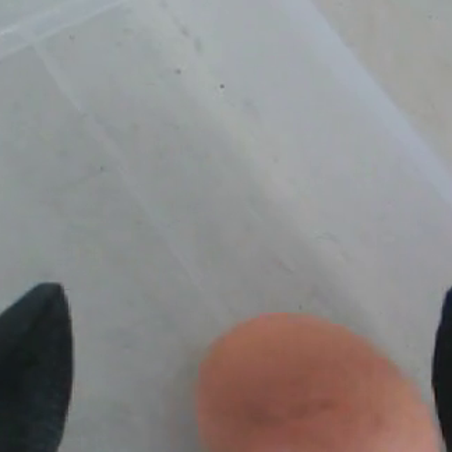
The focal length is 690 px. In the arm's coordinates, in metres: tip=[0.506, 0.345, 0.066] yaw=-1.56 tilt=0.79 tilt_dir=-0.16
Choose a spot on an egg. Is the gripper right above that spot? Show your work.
Egg: pixel (317, 413)
Where the gripper would land: (236, 352)
Gap right in the picture ≈ 0.015 m
Gap up in the picture ≈ -0.011 m
Picture right, in the arm's axes = (cos(yaw), sin(yaw)) = (cos(-1.56), sin(-1.56)) = (0.011, -1.000)
Picture up, in the arm's axes = (-sin(yaw), cos(yaw)) = (1.000, 0.011)
Move = gap right × picture right + gap up × picture up = 0.015 × (0.011, -1.000) + (-0.011) × (1.000, 0.011) = (-0.011, -0.015) m
New position = tip + move = (0.506, 0.345) + (-0.011, -0.015) = (0.495, 0.330) m
Distance to move = √((-0.011)² + (-0.015)²) = 0.019 m
Lined up (within 0.02 m)? 0.019 < 0.02, so yes
